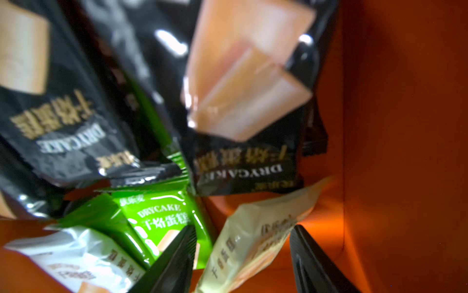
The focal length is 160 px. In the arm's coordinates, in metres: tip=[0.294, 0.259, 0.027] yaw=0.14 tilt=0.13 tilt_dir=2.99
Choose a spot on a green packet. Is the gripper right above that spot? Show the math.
Green packet: at (162, 213)
Where the gripper would land: (244, 239)
Offset right in the image ≈ -0.045 m
Offset up in the image ≈ 0.016 m
Image right, in the arm's axes = (cos(yaw), sin(yaw)) = (cos(0.14), sin(0.14)) = (0.990, 0.140)
Image up, in the arm's axes = (-sin(yaw), cos(yaw)) = (-0.140, 0.990)
Move = offset right × image right + offset up × image up = -0.045 × (0.990, 0.140) + 0.016 × (-0.140, 0.990) = (-0.047, 0.010) m
New position = tip + move = (0.294, 0.259) + (-0.047, 0.010) = (0.247, 0.269) m
Distance to move = √((-0.047)² + 0.010²) = 0.048 m
Lined up (within 0.02 m)? 0.048 ≥ 0.02, so no
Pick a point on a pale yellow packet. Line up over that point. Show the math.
Pale yellow packet: at (255, 236)
Where the gripper would land: (244, 239)
Offset right in the image ≈ 0.005 m
Offset up in the image ≈ 0.027 m
Image right, in the arm's axes = (cos(yaw), sin(yaw)) = (cos(0.14), sin(0.14)) = (0.990, 0.140)
Image up, in the arm's axes = (-sin(yaw), cos(yaw)) = (-0.140, 0.990)
Move = offset right × image right + offset up × image up = 0.005 × (0.990, 0.140) + 0.027 × (-0.140, 0.990) = (0.001, 0.027) m
New position = tip + move = (0.294, 0.259) + (0.001, 0.027) = (0.295, 0.286) m
Distance to move = √(0.001² + 0.027²) = 0.027 m
Lined up to begin with (within 0.02 m)? 0.027 ≥ 0.02, so no
